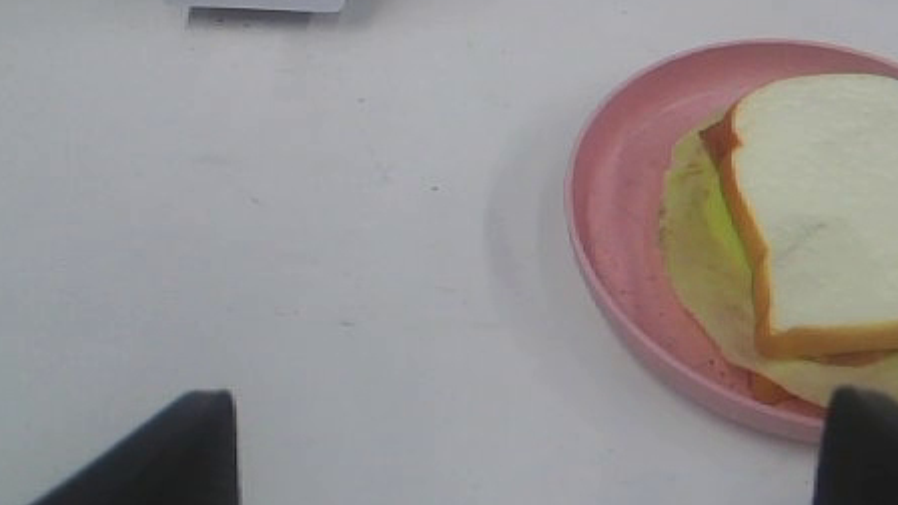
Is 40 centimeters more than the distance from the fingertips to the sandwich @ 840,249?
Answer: yes
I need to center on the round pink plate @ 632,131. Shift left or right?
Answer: Relative to my fingers, the round pink plate @ 632,131 is on my right.
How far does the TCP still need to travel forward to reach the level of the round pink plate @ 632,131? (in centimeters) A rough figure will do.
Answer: In the pointing direction, the distance still to close between the jaws and the round pink plate @ 632,131 is 35 centimeters.
